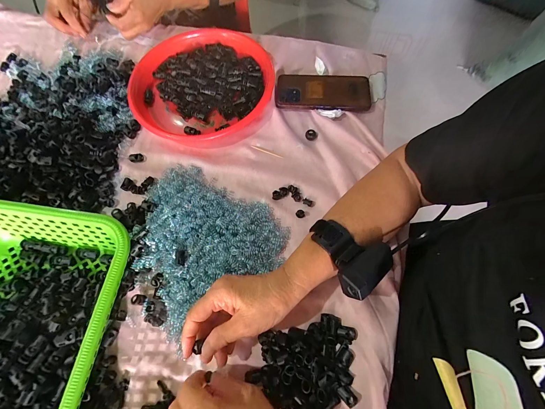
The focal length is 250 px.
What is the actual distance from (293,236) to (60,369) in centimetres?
31.1

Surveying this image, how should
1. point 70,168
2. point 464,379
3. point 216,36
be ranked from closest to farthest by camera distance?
point 464,379
point 70,168
point 216,36

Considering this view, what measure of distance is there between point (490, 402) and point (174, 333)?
31.9cm

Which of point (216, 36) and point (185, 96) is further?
point (216, 36)

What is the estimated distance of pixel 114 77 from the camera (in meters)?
0.457

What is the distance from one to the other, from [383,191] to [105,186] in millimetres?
414

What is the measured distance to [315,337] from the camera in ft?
0.980

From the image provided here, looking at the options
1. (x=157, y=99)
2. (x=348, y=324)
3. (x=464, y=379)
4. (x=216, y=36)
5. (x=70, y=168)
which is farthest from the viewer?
(x=216, y=36)

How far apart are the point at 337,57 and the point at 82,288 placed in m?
0.562

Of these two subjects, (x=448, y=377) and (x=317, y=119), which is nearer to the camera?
(x=448, y=377)

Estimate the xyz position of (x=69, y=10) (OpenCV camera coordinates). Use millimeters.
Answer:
(-399, -381, 484)

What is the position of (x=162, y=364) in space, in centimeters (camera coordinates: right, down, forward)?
(-13.8, 19.9, 30.7)

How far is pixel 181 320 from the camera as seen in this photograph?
0.315 m

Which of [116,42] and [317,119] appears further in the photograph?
[116,42]

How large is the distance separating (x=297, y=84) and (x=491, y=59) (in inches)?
44.35

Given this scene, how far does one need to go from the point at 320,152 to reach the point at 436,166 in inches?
6.53

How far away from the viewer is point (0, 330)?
283mm

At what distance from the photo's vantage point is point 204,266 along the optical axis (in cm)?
32.3

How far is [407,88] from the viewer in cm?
122.3

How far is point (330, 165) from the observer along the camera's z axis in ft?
1.279

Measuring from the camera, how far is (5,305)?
298 millimetres

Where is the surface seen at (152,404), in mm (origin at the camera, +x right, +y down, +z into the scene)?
(-143, 239, 293)

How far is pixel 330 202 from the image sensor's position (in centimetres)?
36.7
